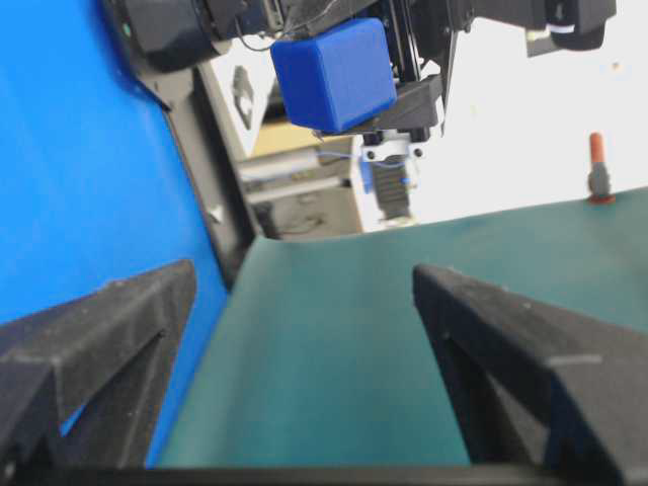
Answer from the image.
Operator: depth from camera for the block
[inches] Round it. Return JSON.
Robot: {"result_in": 11}
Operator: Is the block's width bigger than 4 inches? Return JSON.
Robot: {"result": false}
